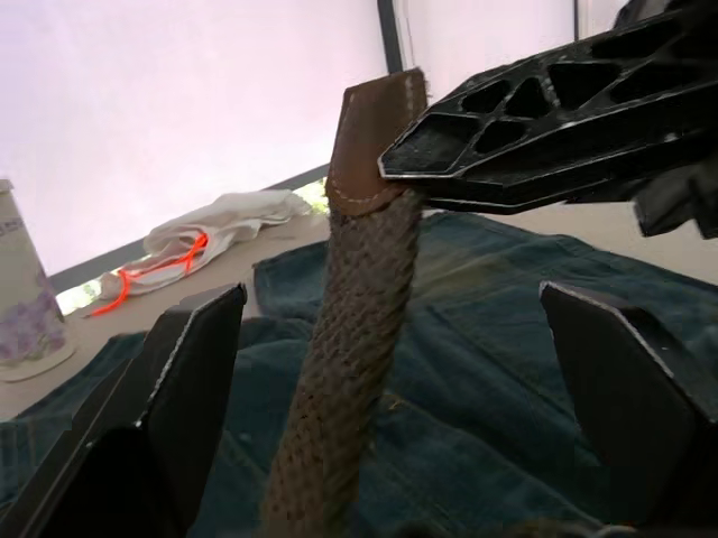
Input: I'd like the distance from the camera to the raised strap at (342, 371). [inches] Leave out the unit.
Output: 3.8
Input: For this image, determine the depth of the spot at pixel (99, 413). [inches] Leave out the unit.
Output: 2.4
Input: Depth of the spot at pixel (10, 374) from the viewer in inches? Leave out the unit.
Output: 15.1
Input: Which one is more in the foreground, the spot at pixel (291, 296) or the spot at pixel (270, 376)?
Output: spot at pixel (270, 376)
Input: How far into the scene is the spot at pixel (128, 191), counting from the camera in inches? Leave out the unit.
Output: 29.9
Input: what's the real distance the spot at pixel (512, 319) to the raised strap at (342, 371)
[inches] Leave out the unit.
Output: 9.6
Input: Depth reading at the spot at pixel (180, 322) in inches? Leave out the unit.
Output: 3.0
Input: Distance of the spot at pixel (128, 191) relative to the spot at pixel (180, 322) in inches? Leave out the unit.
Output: 31.2
